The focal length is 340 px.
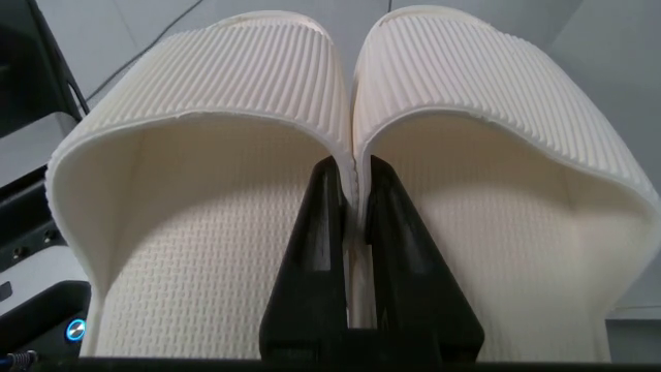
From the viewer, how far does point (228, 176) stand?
0.149m

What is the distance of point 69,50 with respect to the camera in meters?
0.885

